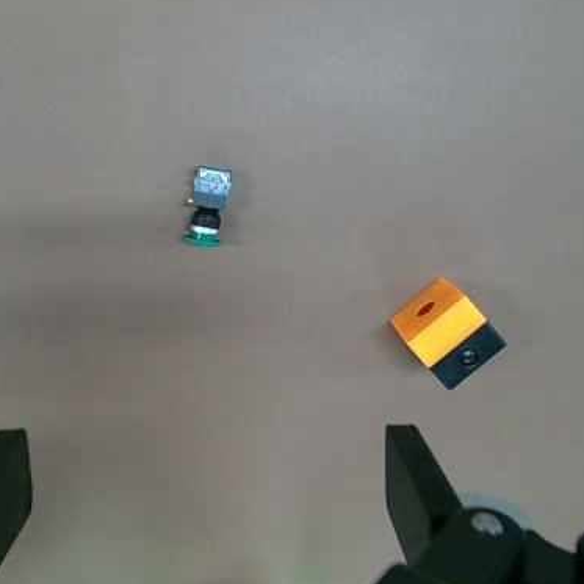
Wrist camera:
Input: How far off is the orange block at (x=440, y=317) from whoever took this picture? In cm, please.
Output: 56.7 cm
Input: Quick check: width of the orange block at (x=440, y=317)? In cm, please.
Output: 7.0 cm
